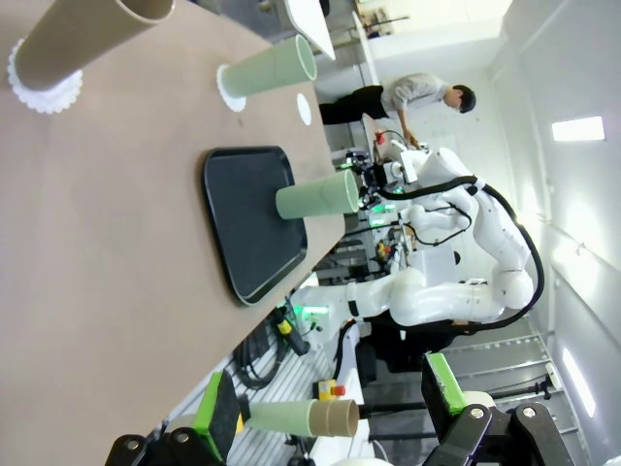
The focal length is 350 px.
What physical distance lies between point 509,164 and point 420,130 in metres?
1.384

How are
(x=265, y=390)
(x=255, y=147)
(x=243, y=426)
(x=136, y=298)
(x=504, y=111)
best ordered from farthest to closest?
(x=504, y=111)
(x=265, y=390)
(x=243, y=426)
(x=255, y=147)
(x=136, y=298)

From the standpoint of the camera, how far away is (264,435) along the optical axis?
774mm

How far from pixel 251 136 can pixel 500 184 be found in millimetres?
4710

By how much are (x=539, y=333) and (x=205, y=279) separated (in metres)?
4.676

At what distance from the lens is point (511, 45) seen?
3.257 meters

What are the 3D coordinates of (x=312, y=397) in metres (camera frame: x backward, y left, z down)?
(-1.102, -0.014, 0.530)

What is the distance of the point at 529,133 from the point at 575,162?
42.55 inches

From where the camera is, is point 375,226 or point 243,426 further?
point 375,226

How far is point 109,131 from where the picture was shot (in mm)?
348

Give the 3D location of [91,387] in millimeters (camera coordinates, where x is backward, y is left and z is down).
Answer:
(-278, 212, 146)

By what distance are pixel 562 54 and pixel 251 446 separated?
3588 millimetres

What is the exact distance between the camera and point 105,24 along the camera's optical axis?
0.643 feet

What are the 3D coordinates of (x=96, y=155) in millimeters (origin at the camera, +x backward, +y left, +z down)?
(-330, 231, -90)

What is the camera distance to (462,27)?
10.598 ft

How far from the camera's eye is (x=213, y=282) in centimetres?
50.4

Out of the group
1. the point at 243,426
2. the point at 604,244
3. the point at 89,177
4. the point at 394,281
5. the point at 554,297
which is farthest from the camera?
the point at 554,297

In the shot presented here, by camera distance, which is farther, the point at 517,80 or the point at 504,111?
the point at 504,111

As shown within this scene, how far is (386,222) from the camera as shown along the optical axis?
2511 millimetres

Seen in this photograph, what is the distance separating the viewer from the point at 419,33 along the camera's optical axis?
3.386 metres

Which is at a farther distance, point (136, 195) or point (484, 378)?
point (484, 378)

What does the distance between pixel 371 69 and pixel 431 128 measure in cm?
179.0

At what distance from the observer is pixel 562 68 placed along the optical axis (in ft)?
7.739
